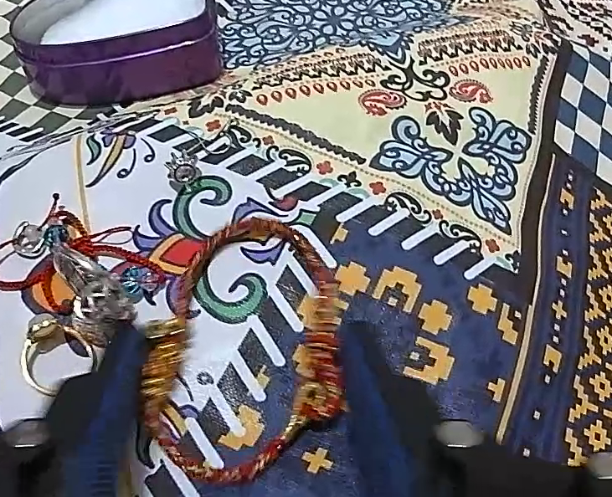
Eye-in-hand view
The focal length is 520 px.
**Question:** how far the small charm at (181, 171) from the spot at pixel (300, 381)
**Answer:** Looks like 7.5 centimeters.

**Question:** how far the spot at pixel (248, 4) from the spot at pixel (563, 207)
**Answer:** Looks like 18.4 centimeters.

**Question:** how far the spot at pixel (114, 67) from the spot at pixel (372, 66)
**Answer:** Looks like 10.6 centimeters.

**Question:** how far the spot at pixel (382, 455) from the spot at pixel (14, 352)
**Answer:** Looks like 9.1 centimeters.

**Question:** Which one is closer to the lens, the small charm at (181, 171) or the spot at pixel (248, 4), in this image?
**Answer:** The small charm at (181, 171) sits closer.

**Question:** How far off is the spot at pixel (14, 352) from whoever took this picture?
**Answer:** The depth is 11.3 centimeters.

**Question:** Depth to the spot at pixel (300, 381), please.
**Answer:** Depth: 11.8 centimeters.

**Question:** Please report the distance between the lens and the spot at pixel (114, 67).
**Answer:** The spot at pixel (114, 67) sits about 19.5 centimeters away.

